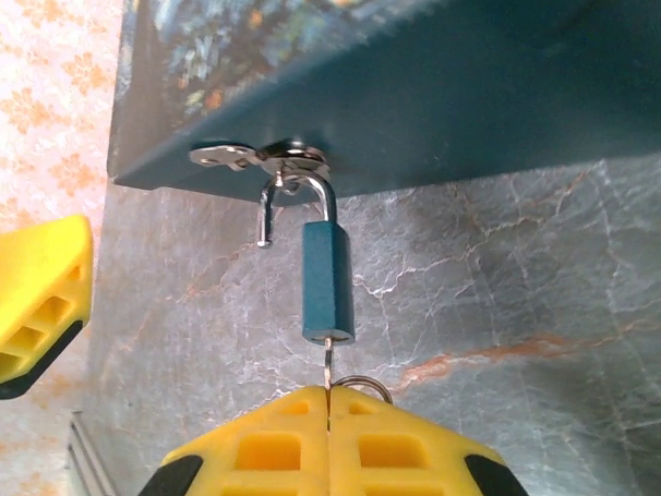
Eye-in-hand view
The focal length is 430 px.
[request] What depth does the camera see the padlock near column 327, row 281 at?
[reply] Around 9.3 centimeters.
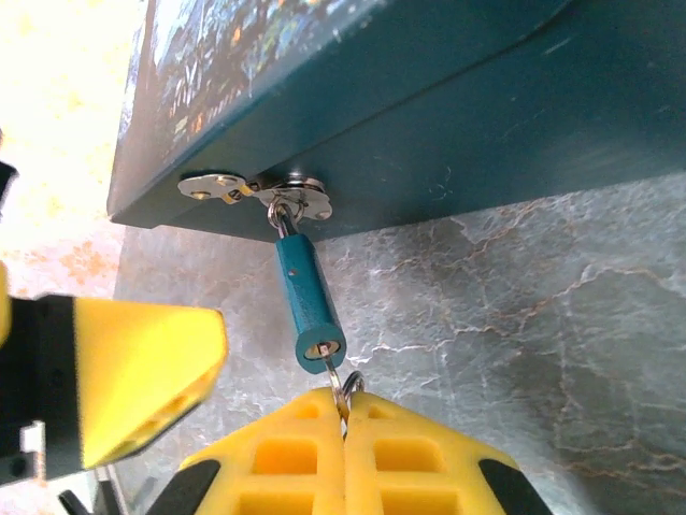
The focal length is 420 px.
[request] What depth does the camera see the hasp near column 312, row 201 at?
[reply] Around 10.4 centimeters.
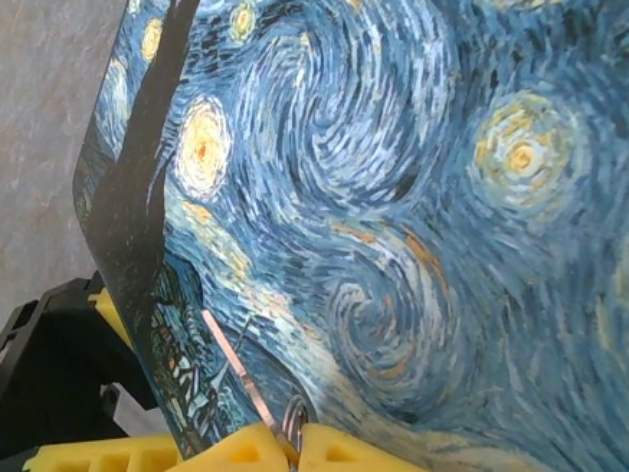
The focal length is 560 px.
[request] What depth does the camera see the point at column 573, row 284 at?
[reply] Around 6.8 centimeters.
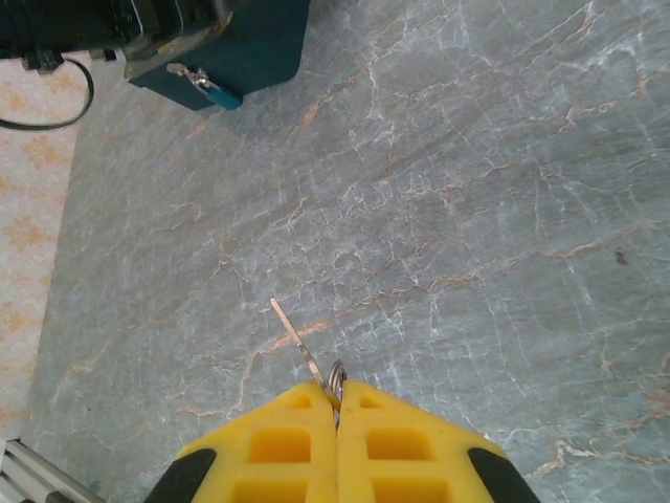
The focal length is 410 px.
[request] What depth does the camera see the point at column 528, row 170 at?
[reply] Around 21.7 centimeters.
